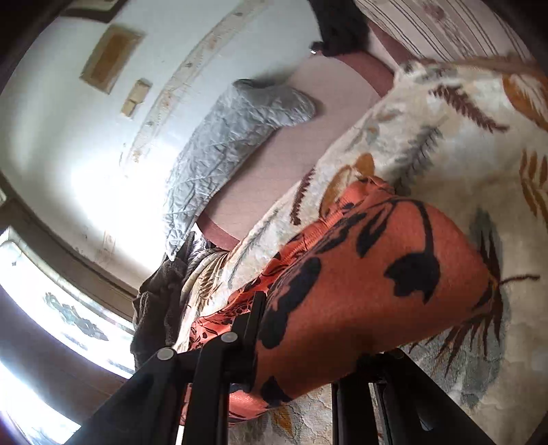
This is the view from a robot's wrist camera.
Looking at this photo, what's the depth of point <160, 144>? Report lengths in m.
0.746 metres
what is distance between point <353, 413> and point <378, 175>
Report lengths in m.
0.315 metres
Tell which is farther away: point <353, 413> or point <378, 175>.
Point <378, 175>
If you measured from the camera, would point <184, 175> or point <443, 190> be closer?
Point <443, 190>
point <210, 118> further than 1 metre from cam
No
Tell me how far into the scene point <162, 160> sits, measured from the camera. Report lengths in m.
0.792 metres
